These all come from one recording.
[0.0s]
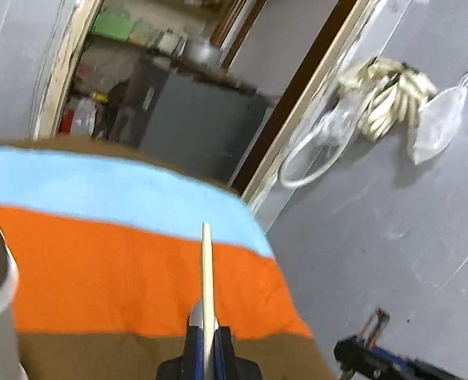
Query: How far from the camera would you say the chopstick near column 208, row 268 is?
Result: 0.14 m
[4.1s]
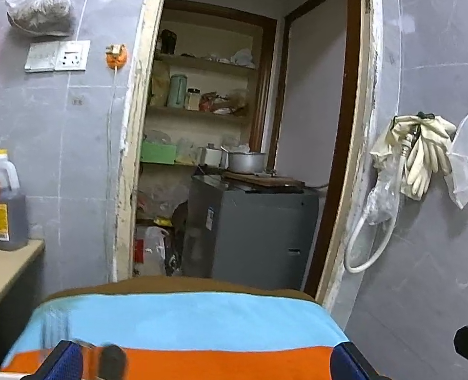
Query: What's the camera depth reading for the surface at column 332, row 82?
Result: 1.41 m
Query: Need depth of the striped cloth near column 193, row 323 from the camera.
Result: 0.43 m
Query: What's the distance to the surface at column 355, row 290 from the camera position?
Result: 1.02 m
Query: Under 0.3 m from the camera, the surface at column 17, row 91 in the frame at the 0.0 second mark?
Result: no
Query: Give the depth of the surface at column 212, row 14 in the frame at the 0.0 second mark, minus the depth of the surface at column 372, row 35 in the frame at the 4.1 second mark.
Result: 0.96 m
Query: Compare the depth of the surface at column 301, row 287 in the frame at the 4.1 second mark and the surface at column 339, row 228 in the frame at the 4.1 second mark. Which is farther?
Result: the surface at column 301, row 287 in the frame at the 4.1 second mark
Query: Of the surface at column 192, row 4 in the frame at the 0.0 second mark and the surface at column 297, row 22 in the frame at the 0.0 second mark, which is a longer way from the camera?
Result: the surface at column 192, row 4 in the frame at the 0.0 second mark
